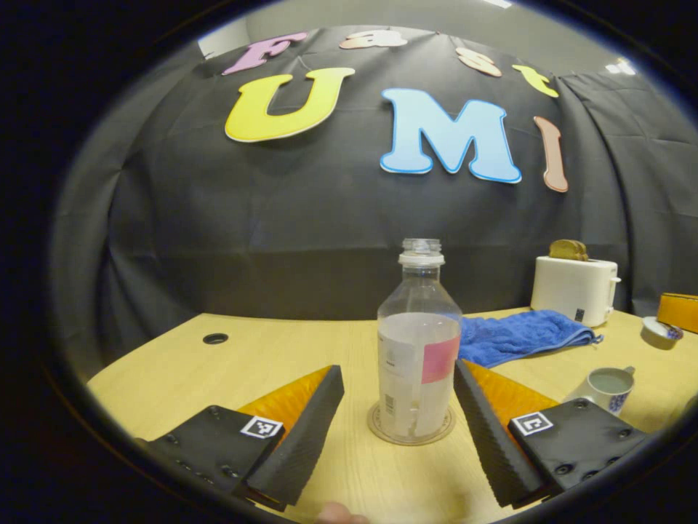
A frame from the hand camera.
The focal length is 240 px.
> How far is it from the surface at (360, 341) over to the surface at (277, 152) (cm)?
Measured in 3D, the distance from the surface at (360, 341) to the surface at (277, 152) is 51.8 cm.
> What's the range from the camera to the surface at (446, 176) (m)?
The surface at (446, 176) lies at roughly 0.485 m from the camera.
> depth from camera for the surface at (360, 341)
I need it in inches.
The estimated depth of the surface at (360, 341) from the camera is 16.4 in.
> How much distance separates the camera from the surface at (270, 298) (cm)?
From the viewpoint of this photo, the surface at (270, 298) is 54.1 cm away.
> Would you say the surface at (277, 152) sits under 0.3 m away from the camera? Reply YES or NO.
NO.
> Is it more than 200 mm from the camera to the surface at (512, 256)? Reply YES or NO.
YES.
